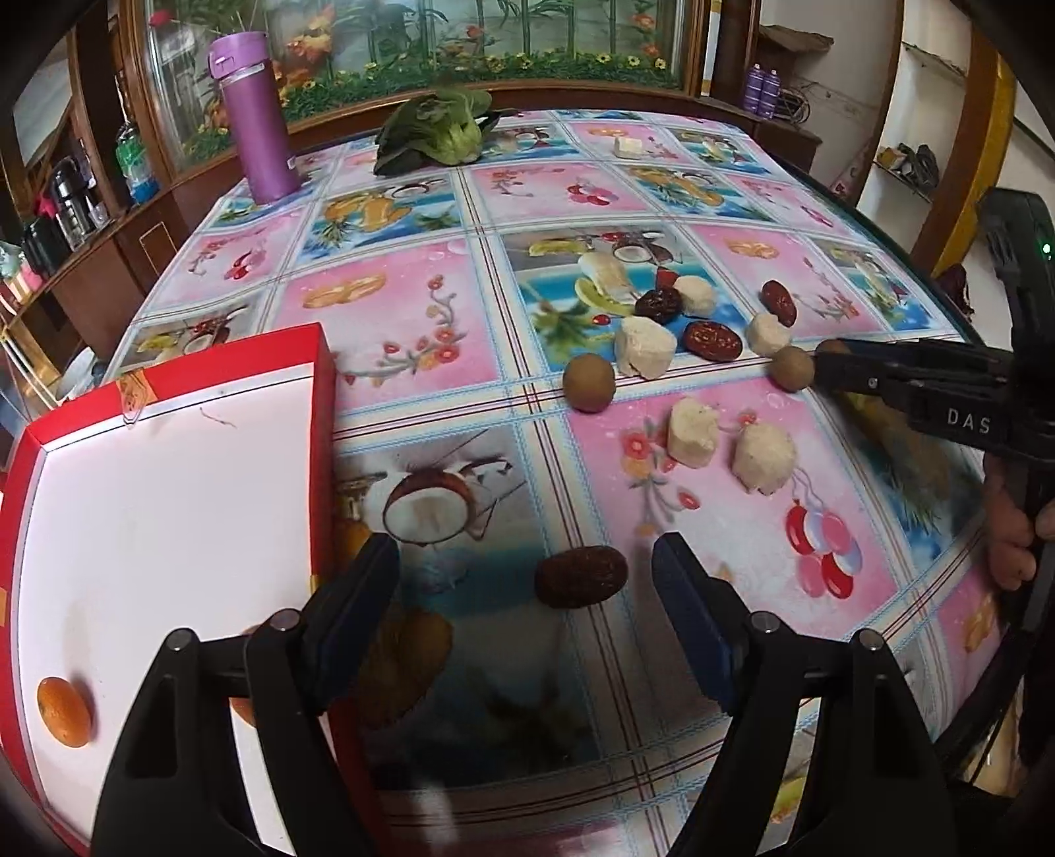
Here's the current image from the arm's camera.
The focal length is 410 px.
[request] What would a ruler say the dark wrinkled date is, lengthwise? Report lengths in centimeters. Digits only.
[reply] 2.9
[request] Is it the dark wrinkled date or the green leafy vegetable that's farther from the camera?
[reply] green leafy vegetable
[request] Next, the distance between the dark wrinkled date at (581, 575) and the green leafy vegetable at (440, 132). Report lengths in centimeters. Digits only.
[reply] 38.4
